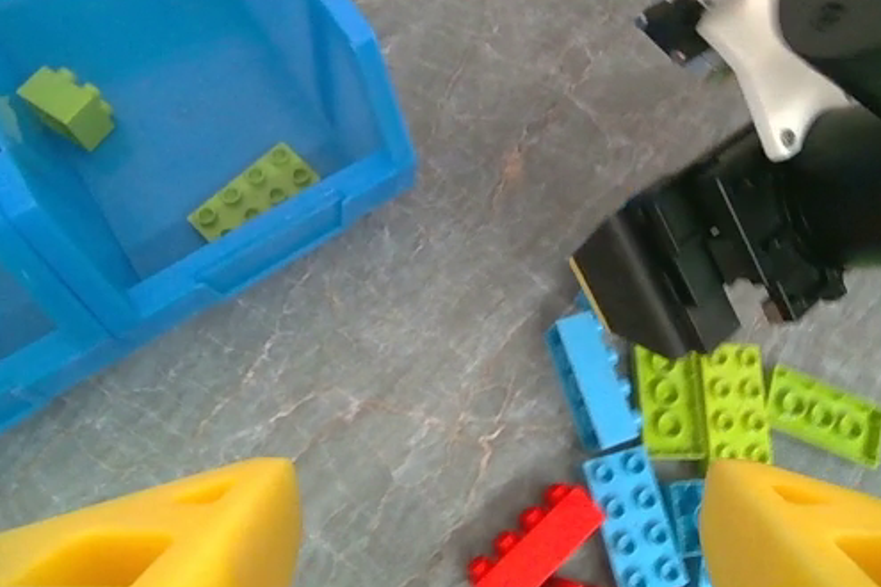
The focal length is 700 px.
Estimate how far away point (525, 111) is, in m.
0.417
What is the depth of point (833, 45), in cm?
14.3
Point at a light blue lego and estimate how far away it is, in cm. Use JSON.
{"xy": [646, 562], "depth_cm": 31.8}
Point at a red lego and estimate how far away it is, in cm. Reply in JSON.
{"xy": [527, 557], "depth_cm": 30.2}
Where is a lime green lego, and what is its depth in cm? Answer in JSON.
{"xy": [278, 176], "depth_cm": 36.7}
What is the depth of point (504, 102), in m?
0.418
